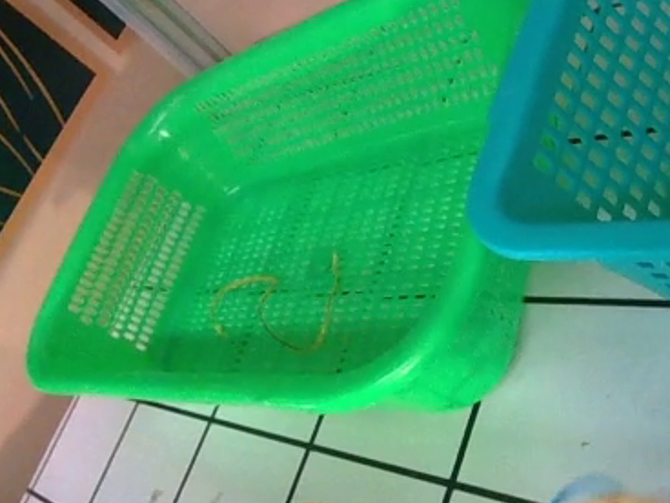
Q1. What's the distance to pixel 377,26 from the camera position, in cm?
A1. approx. 44.6 cm

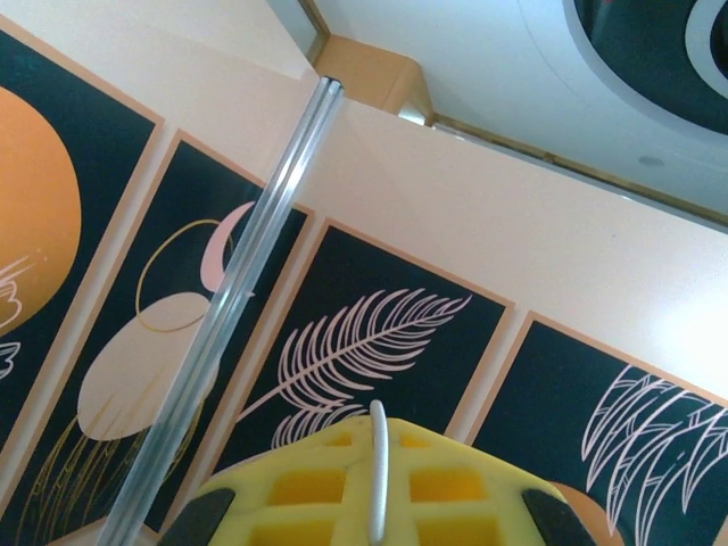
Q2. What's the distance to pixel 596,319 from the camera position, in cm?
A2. approx. 61.8 cm

